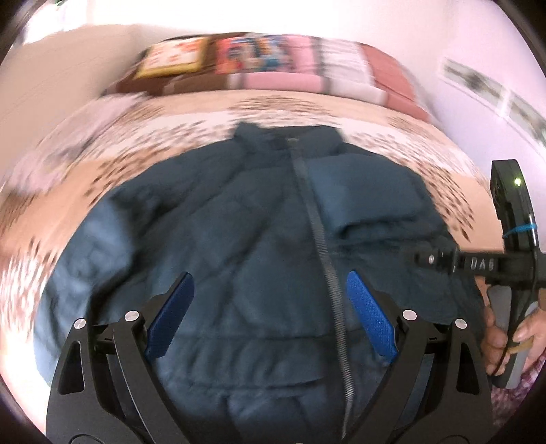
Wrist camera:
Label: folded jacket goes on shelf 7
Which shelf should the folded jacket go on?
The folded jacket should go on shelf 7.

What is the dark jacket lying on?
The dark jacket is lying on a patterned bedspread.

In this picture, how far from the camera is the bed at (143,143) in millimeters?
463 millimetres

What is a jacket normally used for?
A jacket is normally worn over other clothes to keep warm.

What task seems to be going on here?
Handling or folding a jacket

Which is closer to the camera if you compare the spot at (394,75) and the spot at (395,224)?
the spot at (395,224)

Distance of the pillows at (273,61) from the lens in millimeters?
858 millimetres

